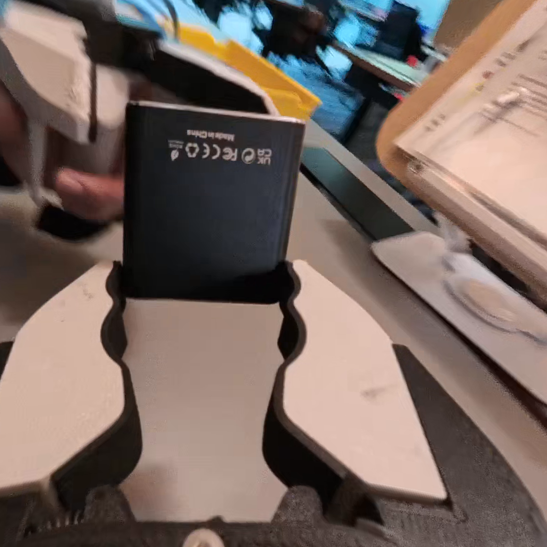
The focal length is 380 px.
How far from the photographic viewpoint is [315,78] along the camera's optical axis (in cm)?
523.1

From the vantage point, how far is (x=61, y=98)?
0.09m

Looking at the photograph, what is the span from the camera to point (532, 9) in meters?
0.38

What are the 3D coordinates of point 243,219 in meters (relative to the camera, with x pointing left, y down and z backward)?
(0.011, -0.016, -0.117)

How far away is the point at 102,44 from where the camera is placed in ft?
0.54

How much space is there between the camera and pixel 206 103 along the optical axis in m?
0.16

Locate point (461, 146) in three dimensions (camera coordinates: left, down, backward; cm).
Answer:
(-15.1, -10.6, -36.5)

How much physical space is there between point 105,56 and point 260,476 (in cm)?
22.2

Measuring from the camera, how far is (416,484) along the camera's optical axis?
6.6 cm

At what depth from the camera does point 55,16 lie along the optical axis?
0.459 ft

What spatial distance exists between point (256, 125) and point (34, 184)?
0.09 m

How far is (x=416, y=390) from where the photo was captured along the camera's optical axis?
0.278 feet

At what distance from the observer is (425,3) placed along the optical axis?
5.58m

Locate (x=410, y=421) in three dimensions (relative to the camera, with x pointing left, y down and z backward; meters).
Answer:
(-0.024, 0.028, -0.077)
